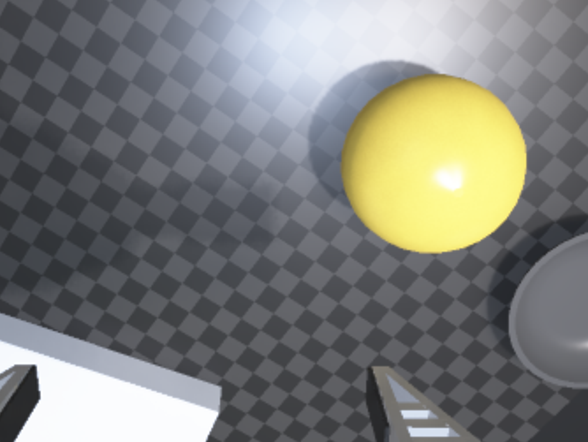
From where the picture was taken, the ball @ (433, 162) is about 7.2 in away.
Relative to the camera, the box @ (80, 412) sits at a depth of 10.4 in.
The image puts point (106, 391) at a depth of 10.3 in.
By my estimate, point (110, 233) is 10.0 in from the camera.
